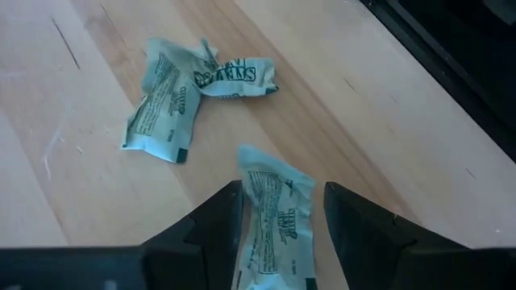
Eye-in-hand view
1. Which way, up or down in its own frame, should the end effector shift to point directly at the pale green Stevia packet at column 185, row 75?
up
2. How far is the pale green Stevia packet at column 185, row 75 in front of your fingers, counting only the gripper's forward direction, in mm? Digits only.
27
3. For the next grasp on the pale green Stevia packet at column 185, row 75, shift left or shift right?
left
